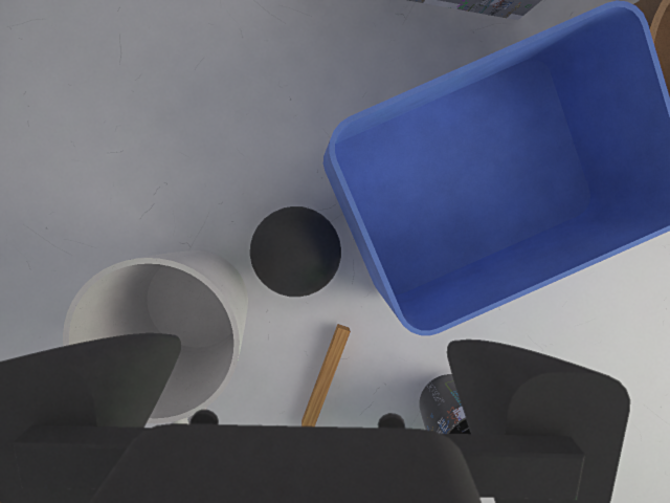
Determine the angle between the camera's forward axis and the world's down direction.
8°.
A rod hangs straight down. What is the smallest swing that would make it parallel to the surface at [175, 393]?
5°.
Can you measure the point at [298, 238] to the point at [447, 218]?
13 cm.
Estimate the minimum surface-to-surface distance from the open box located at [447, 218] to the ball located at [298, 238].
1 cm.
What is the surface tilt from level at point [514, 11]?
90°.
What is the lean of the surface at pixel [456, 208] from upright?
90°.
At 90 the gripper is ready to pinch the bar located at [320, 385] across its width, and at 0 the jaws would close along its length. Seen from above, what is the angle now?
71°.
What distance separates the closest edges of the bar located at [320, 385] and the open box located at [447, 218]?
4 cm.
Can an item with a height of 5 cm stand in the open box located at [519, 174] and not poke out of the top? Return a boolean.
True
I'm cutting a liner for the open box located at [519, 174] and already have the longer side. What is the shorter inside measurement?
13 cm.
